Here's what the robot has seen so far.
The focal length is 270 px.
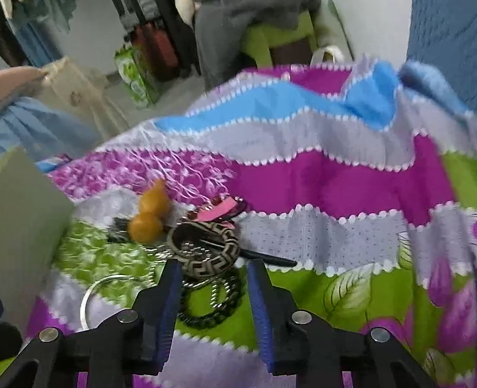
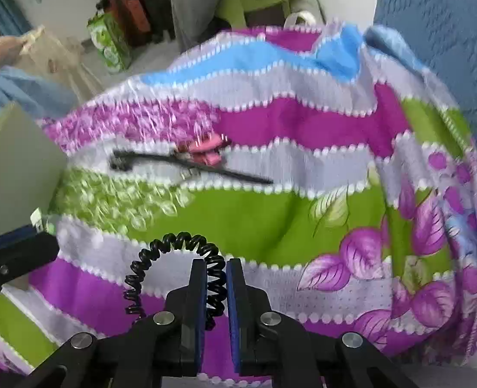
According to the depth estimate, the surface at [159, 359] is 62 mm from the camera.
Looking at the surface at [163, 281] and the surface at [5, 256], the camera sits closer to the surface at [5, 256].
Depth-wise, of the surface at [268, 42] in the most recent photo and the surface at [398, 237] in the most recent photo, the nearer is the surface at [398, 237] in the most recent photo.
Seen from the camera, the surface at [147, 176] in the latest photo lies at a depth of 250 mm.
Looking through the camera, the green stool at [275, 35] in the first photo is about 560 mm away.
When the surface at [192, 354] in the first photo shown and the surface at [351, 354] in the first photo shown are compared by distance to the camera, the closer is the surface at [351, 354] in the first photo shown.
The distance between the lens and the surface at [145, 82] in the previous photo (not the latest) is 1339 mm.
